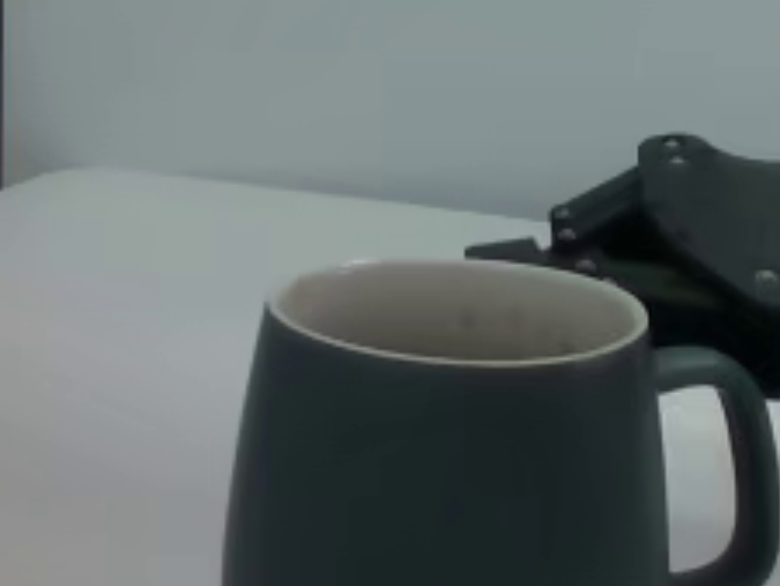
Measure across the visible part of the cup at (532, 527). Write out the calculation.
Real size ≈ 12.1 cm
Endpoints: (230, 527), (778, 527)
Apparent size = 778 - 230 = 548 px
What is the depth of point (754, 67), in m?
0.909
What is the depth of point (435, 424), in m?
0.412
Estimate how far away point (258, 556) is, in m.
0.432
